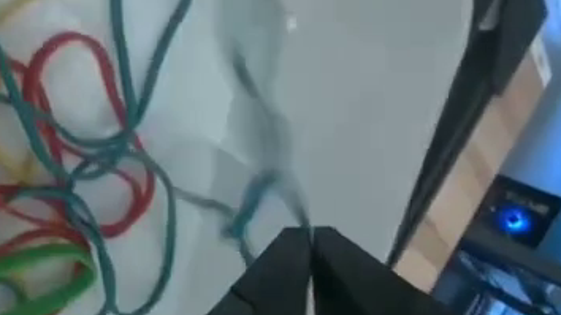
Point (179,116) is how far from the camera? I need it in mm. 180 millimetres
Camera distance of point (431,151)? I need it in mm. 302 millimetres
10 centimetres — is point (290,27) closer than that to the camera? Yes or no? No
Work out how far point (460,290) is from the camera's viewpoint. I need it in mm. 2372 millimetres
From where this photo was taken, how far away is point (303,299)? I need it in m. 0.074 metres
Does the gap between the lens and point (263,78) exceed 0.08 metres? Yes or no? Yes
